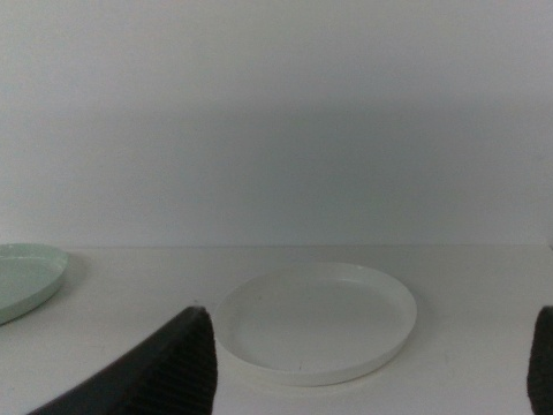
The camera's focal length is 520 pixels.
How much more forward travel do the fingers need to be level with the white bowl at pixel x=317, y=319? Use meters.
About 0.332 m.
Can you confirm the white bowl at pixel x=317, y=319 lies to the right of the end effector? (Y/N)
N.
